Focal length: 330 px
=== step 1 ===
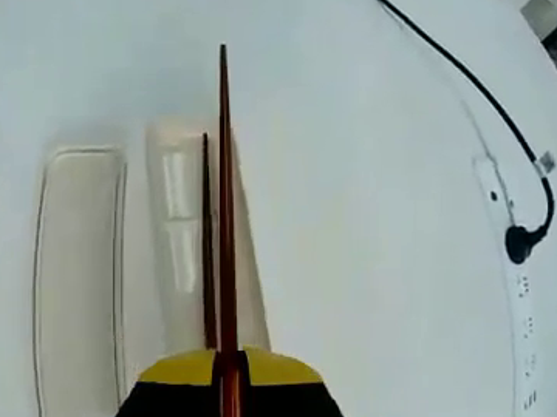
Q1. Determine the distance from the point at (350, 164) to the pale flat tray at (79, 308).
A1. Straight-line distance, the point at (350, 164) to the pale flat tray at (79, 308): 0.199 meters.

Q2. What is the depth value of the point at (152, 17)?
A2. Judging by eye, the point at (152, 17) is 0.231 meters from the camera.

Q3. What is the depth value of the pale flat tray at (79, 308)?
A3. The distance between the lens and the pale flat tray at (79, 308) is 0.150 meters.

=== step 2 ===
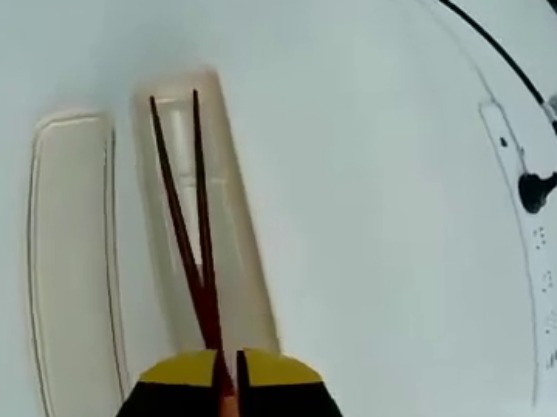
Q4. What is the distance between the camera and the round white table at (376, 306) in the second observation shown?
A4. From the lens, the round white table at (376, 306) in the second observation shown is about 0.185 meters away.

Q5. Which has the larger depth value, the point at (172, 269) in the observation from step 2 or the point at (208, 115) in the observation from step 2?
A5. From the camera's viewpoint, the farther of the point at (172, 269) in the observation from step 2 and the point at (208, 115) in the observation from step 2 is the point at (208, 115) in the observation from step 2.

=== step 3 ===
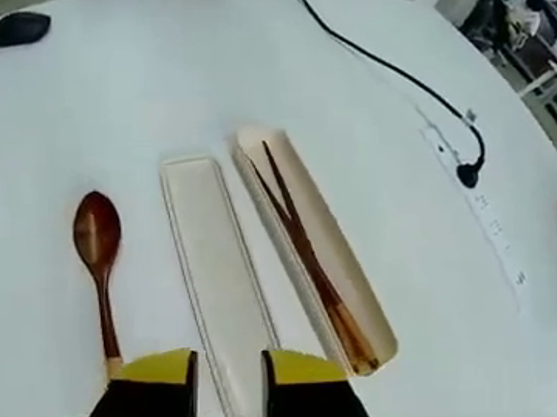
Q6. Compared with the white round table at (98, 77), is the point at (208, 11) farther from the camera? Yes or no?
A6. yes

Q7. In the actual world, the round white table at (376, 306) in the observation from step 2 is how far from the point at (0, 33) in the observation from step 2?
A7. Going straight from the round white table at (376, 306) in the observation from step 2 to the point at (0, 33) in the observation from step 2 covers 0.358 meters.

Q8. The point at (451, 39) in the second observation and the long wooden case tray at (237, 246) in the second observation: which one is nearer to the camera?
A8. Looking at the point at (451, 39) in the second observation and the long wooden case tray at (237, 246) in the second observation, the camera sits closer to the long wooden case tray at (237, 246) in the second observation.

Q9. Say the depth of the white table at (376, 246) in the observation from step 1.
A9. The picture puts the white table at (376, 246) in the observation from step 1 at a depth of 0.216 meters.

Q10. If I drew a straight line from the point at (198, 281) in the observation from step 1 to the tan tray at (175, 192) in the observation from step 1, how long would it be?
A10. The vector from the point at (198, 281) in the observation from step 1 to the tan tray at (175, 192) in the observation from step 1 has a length of 0.054 meters.

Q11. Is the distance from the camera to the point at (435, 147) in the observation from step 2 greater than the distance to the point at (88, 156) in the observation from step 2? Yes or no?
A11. yes

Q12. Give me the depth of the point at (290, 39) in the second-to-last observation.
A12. In camera coordinates, the point at (290, 39) in the second-to-last observation has a depth of 0.220 meters.

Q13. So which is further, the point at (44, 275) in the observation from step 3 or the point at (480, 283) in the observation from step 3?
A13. When the point at (44, 275) in the observation from step 3 and the point at (480, 283) in the observation from step 3 are compared by camera distance, the farther is the point at (480, 283) in the observation from step 3.

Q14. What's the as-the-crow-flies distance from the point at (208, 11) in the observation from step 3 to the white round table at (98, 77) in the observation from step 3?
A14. The segment joining the point at (208, 11) in the observation from step 3 and the white round table at (98, 77) in the observation from step 3 has a length of 0.225 meters.

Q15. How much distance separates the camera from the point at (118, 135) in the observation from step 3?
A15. The point at (118, 135) in the observation from step 3 lies at roughly 0.283 meters from the camera.

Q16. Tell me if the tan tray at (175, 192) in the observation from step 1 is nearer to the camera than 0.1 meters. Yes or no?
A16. no

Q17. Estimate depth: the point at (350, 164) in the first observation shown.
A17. The point at (350, 164) in the first observation shown is at a depth of 0.231 meters.

